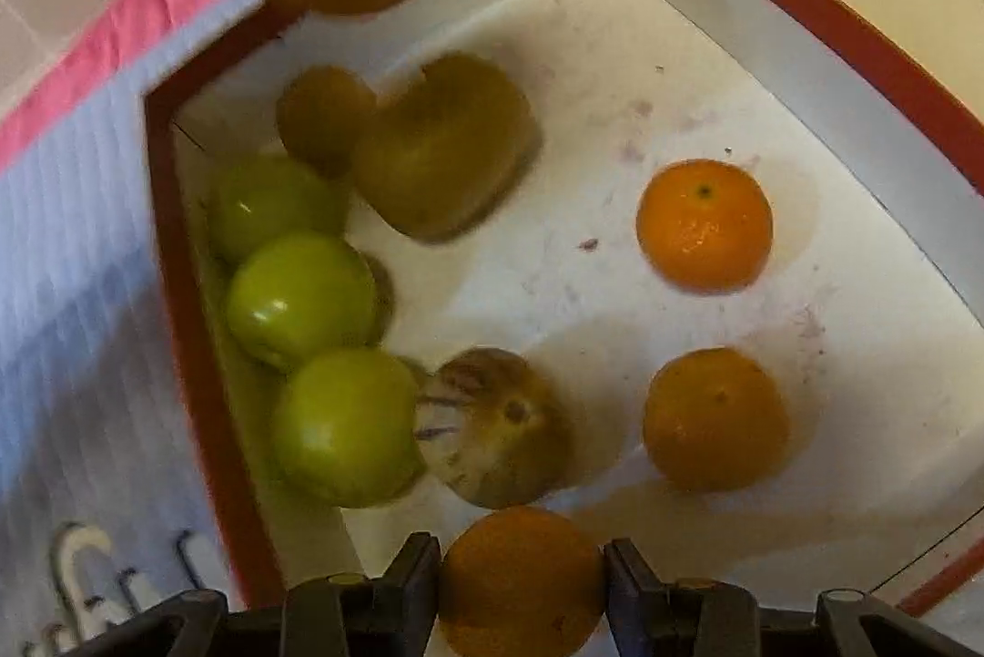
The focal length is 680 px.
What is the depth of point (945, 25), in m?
0.291
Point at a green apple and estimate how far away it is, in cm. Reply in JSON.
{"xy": [346, 411], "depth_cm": 18.9}
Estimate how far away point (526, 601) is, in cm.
12.4
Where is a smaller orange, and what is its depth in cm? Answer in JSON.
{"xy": [705, 221], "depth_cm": 19.1}
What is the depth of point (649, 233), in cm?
20.0
